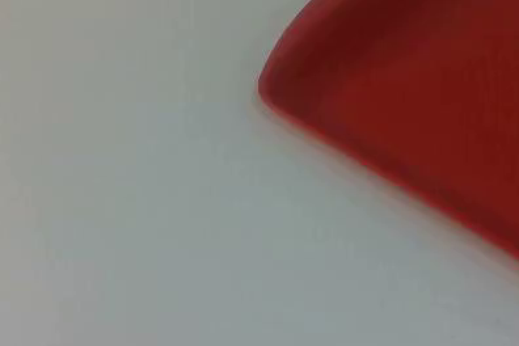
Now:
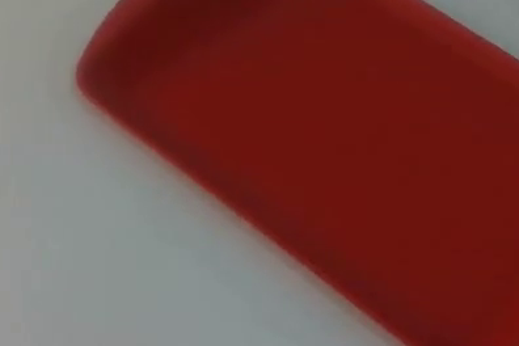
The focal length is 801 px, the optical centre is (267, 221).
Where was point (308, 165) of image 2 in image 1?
[501, 155]
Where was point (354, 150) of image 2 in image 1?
out of view
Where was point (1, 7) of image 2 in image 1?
[186, 40]
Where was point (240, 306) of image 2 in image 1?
[439, 295]
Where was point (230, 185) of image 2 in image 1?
[417, 179]
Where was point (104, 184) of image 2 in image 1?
[290, 186]
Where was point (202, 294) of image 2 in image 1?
[397, 285]
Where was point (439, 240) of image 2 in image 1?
out of view
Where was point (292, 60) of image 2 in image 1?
[474, 59]
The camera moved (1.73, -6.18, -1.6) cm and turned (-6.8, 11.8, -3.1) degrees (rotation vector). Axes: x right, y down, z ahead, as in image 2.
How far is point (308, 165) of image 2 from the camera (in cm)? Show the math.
In image 1: (501, 155)
Lens distortion: small
With the camera's turn undone = (501, 155) rotated by (6.8, -11.8, 3.1) degrees = (338, 70)
Parallax in y = 70 - 165 = -95 px
Pixels from centre = 70 - 221 = -151 px
Depth = (focal length * move down - pixels from centre * move ahead) / parallax = (801 * (-6.18) - (-151) * (-1.6)) / (-95) = (-4950.18 - 241.6) / (-95) = -5191.78 / (-95) = 54.7 cm
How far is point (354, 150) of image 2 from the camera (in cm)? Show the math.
In image 1: out of view, so can't triangulate
Depth by eye ≈ 56.3 cm
